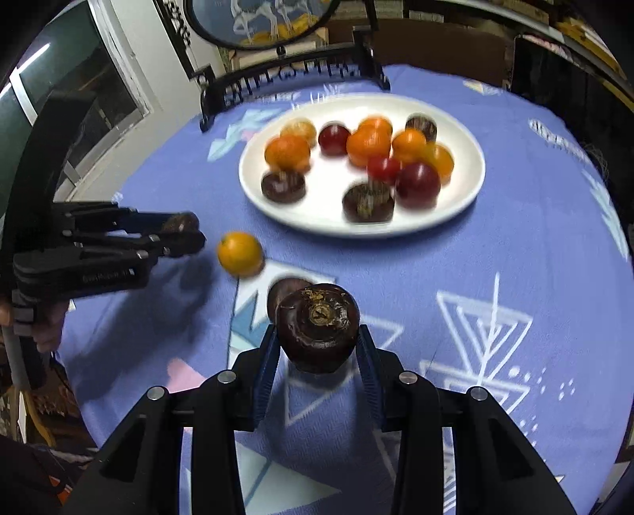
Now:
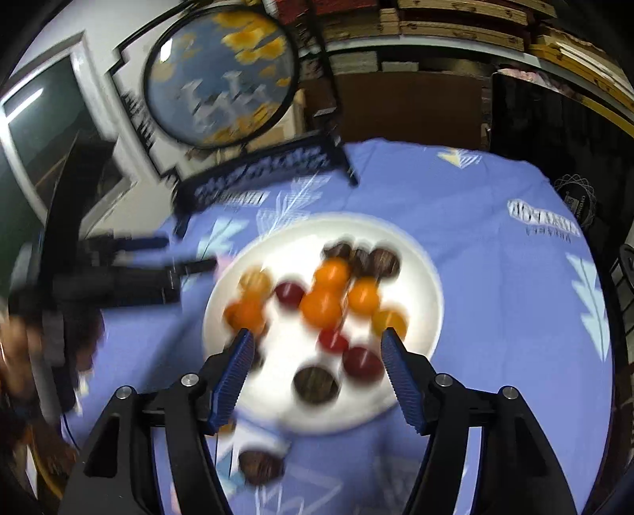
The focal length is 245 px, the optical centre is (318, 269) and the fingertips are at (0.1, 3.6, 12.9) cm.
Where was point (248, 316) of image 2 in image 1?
[294, 145]
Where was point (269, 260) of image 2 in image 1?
[309, 118]
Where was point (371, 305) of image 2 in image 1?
[417, 145]
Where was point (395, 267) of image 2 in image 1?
[433, 132]
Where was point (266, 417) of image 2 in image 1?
[313, 227]
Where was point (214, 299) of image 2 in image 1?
[250, 150]
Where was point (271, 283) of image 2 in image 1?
[313, 132]
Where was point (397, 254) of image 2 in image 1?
[435, 123]
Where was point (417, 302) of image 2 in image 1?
[457, 157]
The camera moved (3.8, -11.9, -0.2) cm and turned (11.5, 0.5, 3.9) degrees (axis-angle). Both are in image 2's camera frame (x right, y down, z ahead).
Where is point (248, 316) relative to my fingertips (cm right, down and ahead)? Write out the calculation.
Match in image 1: (294, 145)
Lens distortion: too large to triangulate
Depth ≈ 23.4 cm
Right of the camera ≈ -7.0 cm
Down from the camera ≈ 4.7 cm
From the fingertips = (right, down, depth) - fingertips = (-7.0, 4.7, 23.4) - (0.1, 3.6, 12.9) = (-7.1, 1.1, 10.5) cm
Would the fingertips close on that exact spot? no
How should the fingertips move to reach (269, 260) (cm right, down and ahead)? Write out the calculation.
Match in image 1: (309, 118)
Lens distortion: too large to triangulate
Depth ≈ 32.0 cm
Right of the camera = (x - centre x) × depth / focal length = (269 - 318) × 32.0 / 245 = -6.4 cm
Down from the camera = (y - centre y) × depth / focal length = (260 - 269) × 32.0 / 245 = -1.2 cm
From the fingertips = (right, down, depth) - fingertips = (-6.4, -1.2, 32.0) - (0.1, 3.6, 12.9) = (-6.5, -4.8, 19.1) cm
Would the fingertips close on that exact spot? no
